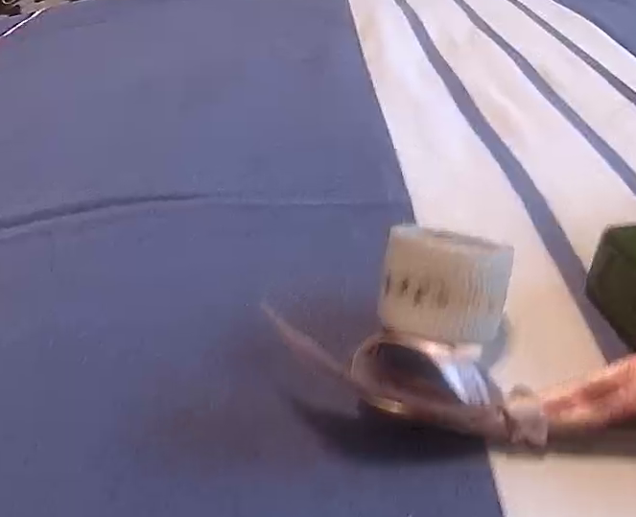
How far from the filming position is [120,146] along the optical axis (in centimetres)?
28.7

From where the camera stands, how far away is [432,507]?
4.83 inches

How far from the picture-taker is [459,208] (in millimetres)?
221

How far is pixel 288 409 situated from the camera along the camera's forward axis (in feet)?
0.491

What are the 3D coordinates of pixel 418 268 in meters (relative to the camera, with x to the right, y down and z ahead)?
(0.025, 0.002, 0.149)

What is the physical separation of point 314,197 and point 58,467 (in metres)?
0.137

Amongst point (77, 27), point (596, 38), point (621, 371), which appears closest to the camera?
point (621, 371)

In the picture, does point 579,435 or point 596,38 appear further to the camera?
point 596,38

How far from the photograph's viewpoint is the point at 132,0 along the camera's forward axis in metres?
0.618

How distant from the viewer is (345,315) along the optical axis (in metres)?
0.176

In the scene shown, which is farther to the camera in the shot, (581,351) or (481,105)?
(481,105)

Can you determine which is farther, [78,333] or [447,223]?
[447,223]

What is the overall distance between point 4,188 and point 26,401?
15.3cm

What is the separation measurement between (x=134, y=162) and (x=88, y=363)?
128 mm

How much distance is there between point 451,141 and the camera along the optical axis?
267mm

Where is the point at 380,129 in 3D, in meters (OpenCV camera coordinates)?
(0.028, -0.062, 0.279)

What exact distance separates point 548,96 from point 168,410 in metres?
0.268

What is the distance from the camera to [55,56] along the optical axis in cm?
46.4

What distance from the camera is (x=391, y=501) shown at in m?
0.125

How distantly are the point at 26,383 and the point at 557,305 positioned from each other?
167 mm

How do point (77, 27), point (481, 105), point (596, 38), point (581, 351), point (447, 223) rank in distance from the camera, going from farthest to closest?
point (77, 27) > point (596, 38) > point (481, 105) > point (447, 223) > point (581, 351)

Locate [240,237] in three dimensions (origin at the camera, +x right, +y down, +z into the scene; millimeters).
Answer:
(-28, -8, 213)

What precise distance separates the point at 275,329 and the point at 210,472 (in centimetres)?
5.0
